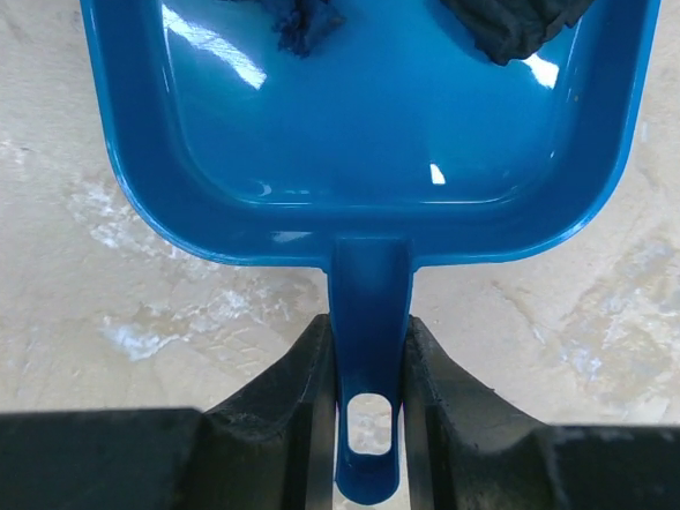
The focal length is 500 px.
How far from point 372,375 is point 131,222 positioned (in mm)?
113

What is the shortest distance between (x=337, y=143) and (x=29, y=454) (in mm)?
110

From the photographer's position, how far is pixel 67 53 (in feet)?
0.557

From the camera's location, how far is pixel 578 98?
0.123 m

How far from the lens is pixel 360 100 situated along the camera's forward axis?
0.427 ft

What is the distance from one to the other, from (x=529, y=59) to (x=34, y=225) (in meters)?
0.173

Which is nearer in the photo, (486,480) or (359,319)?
(486,480)

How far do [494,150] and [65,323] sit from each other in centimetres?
17.1

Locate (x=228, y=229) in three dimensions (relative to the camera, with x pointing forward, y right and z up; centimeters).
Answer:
(12.8, -2.8, 0.6)

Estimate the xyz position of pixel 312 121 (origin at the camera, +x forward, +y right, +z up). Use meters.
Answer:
(0.132, -0.007, 0.035)

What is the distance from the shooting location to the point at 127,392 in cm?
21.2

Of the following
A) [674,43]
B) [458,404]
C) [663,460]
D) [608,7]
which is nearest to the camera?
[663,460]

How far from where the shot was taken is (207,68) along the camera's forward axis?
12.8cm

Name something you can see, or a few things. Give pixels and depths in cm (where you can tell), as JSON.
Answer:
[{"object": "dark blue wad", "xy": [293, 6]}, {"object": "black wad", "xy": [510, 12], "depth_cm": 11.7}]

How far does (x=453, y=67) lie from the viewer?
0.126 m

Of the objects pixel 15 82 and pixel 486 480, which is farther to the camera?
pixel 15 82

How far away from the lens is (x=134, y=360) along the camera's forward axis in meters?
0.208

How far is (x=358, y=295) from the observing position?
0.123 metres
